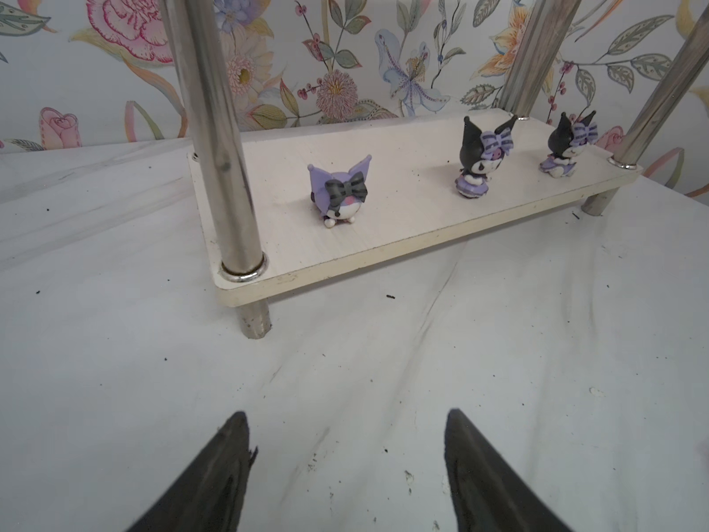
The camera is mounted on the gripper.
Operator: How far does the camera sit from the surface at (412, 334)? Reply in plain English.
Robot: 25.1 cm.
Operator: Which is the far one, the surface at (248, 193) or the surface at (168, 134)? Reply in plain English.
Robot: My answer is the surface at (168, 134).
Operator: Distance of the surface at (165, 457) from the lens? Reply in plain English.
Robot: 17.5 cm or so.
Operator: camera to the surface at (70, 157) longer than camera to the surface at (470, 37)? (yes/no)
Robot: No.
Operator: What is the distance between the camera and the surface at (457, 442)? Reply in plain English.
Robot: Roughly 8.7 cm.
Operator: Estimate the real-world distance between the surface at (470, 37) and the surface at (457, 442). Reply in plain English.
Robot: About 78.9 cm.
